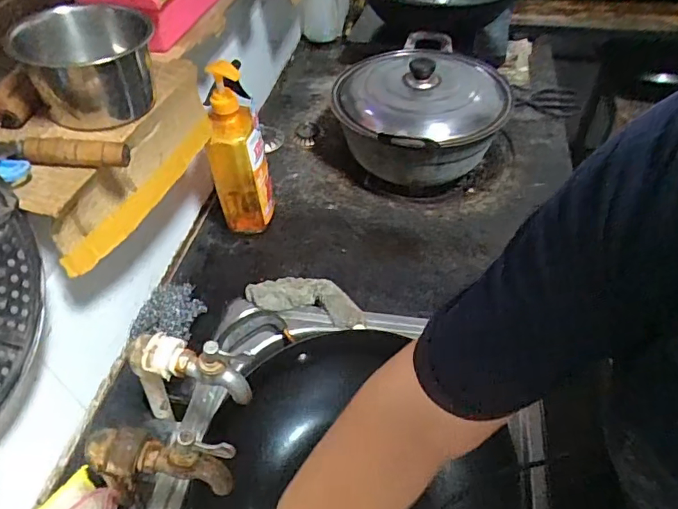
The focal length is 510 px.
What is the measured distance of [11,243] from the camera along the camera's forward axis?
1.441ft

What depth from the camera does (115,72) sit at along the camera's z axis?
49.3 cm

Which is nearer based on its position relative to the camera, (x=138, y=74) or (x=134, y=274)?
(x=138, y=74)

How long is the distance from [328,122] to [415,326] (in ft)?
1.790

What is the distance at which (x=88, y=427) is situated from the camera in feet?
2.056

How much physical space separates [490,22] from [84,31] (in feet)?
2.951

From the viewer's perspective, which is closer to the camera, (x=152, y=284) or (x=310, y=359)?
(x=310, y=359)

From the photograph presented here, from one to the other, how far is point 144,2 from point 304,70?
74.9 cm

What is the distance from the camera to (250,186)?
0.770 metres

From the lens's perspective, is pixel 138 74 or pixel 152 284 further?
pixel 152 284

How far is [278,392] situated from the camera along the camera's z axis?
0.660 meters

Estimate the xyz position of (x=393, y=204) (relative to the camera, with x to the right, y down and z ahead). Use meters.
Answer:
(0.094, -0.086, 0.870)

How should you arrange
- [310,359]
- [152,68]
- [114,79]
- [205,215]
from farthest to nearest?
[205,215] > [310,359] > [152,68] > [114,79]

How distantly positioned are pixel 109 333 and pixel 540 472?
1.759 feet

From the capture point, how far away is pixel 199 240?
0.834 m

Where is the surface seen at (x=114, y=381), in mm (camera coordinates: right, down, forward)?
(-291, 164, 658)

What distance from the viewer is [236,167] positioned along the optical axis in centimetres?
74.0

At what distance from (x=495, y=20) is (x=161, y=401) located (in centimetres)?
105.4

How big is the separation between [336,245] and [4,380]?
1.571ft

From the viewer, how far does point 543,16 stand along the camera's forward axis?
1281 mm

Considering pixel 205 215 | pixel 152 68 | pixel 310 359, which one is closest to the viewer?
pixel 152 68

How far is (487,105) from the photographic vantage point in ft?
2.822

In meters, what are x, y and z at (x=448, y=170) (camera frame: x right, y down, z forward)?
(0.182, -0.140, 0.849)
